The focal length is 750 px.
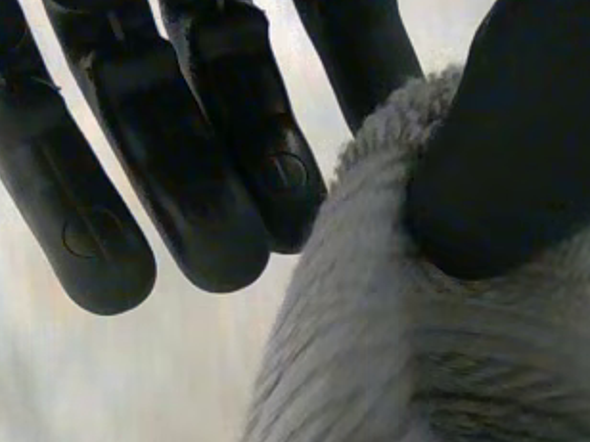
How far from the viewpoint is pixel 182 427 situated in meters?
0.516

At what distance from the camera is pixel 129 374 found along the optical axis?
1.718 feet

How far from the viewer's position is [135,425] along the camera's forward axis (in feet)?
1.695

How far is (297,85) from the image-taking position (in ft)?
1.852

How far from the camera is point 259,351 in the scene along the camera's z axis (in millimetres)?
527

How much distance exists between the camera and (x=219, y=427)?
0.517 meters

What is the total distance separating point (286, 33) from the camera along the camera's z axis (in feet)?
1.874

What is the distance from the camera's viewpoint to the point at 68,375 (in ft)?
1.716

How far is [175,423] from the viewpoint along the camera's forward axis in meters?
0.517
